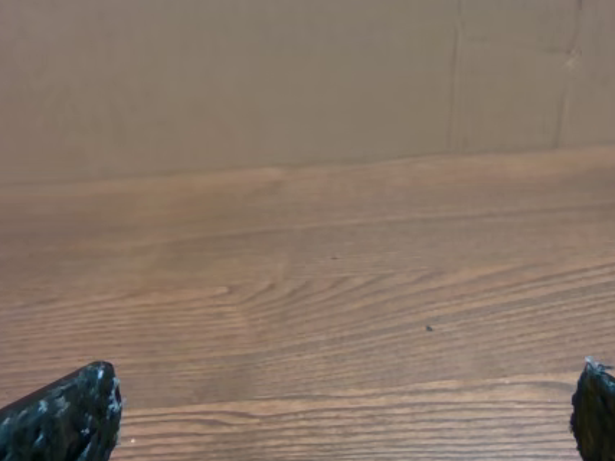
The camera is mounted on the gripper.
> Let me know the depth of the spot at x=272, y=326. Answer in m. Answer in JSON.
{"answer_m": 0.36}
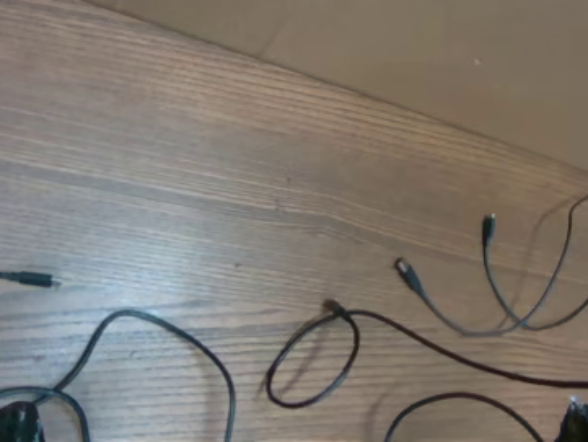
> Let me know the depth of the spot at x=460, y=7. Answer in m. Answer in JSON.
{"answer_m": 0.48}
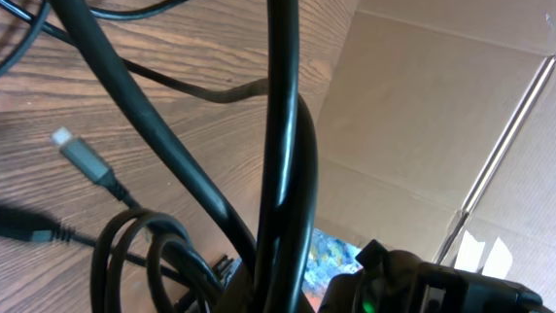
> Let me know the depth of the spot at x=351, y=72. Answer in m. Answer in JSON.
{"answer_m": 0.83}
